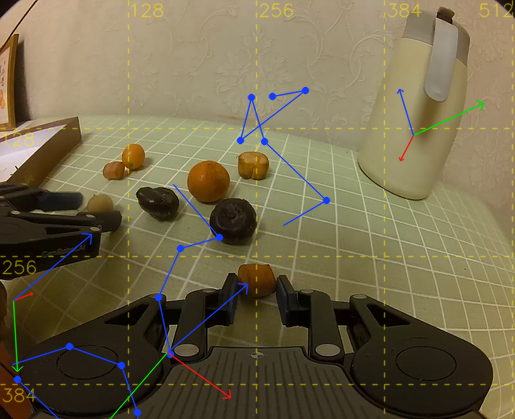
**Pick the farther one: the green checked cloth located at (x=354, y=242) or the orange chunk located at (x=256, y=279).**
green checked cloth

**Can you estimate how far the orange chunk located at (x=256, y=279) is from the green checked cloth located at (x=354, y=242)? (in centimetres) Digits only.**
12.7

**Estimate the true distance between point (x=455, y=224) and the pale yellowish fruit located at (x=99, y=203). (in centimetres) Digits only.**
45.8

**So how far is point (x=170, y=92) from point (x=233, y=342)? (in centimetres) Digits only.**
46.3

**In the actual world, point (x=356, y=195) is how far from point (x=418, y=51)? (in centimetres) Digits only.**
21.1

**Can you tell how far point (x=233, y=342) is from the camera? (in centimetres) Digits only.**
14.3

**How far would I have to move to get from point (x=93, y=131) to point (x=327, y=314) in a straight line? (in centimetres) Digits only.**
49.6

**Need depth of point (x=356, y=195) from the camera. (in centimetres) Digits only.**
28.5

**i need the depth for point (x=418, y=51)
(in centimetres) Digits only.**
18.3

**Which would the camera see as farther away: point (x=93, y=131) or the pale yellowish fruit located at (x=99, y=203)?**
point (x=93, y=131)

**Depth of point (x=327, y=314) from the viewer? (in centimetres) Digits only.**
7.8

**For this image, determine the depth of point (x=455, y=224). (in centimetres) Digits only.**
27.4

